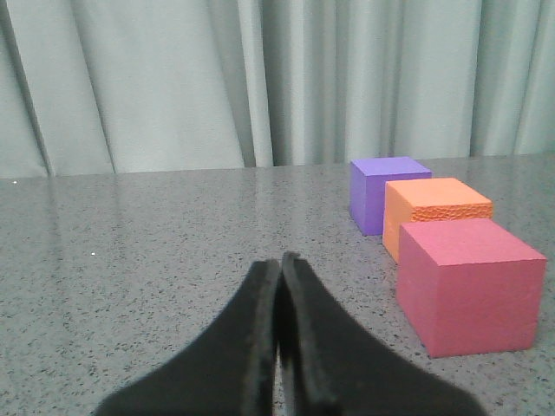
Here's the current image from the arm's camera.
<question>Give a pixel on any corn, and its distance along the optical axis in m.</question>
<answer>Not found</answer>
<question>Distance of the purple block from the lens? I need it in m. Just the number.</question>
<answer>0.390</answer>
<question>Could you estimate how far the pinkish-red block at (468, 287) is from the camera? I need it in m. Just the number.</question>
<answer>0.230</answer>
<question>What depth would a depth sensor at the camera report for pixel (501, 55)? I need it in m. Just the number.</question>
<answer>0.623</answer>
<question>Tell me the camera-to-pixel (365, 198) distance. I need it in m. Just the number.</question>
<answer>0.391</answer>
